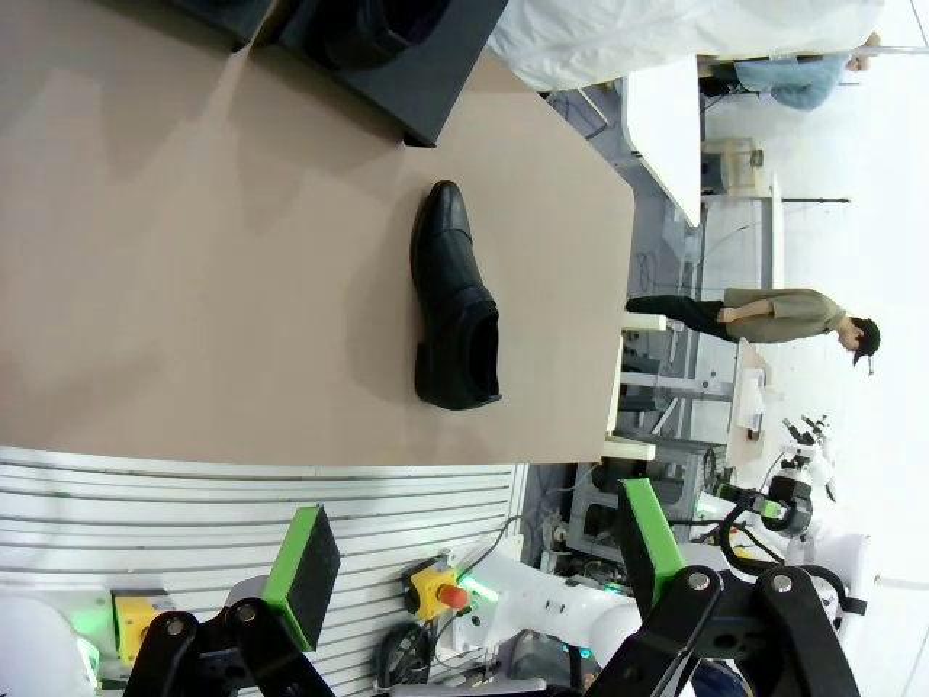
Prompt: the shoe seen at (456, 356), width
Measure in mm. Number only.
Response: 85

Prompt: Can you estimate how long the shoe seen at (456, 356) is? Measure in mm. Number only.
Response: 271

